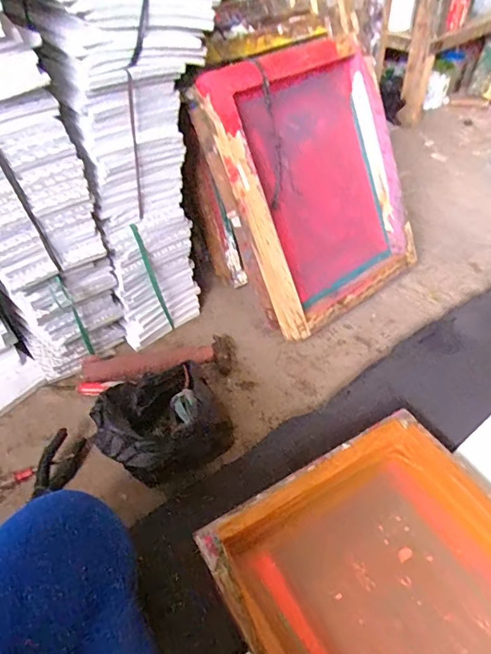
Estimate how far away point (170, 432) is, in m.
0.65
